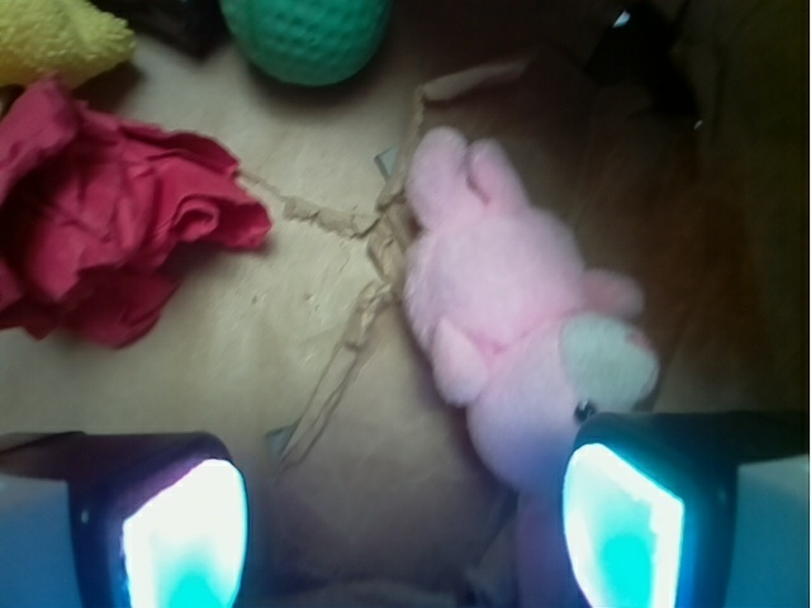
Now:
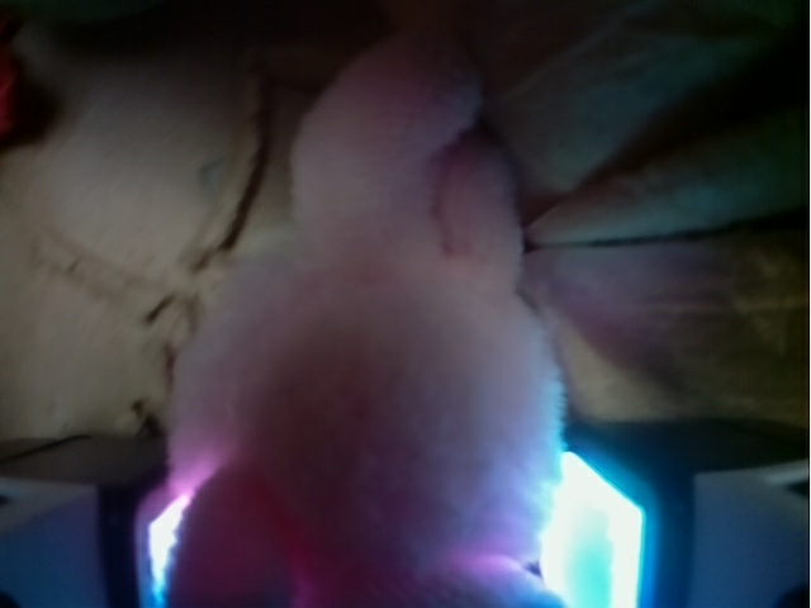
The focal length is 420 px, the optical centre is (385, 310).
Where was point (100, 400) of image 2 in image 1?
[340, 283]
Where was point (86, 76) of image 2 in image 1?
[300, 117]
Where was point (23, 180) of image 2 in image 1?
[273, 175]
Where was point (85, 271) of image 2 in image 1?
[320, 217]
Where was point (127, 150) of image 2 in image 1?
[333, 153]
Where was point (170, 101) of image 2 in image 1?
[351, 126]
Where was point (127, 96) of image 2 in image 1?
[327, 126]
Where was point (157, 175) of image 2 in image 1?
[352, 164]
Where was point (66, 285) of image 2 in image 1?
[310, 226]
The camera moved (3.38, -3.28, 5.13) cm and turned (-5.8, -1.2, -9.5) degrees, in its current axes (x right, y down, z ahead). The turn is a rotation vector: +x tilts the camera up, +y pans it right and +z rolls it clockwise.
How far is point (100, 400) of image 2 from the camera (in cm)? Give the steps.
Same point in image 1: (340, 283)
Lens distortion: too large to triangulate
Depth by eye ≈ 5.8 cm
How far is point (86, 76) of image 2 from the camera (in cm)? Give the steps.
Same point in image 1: (300, 117)
Lens distortion: too large to triangulate
Depth by eye ≈ 5.8 cm
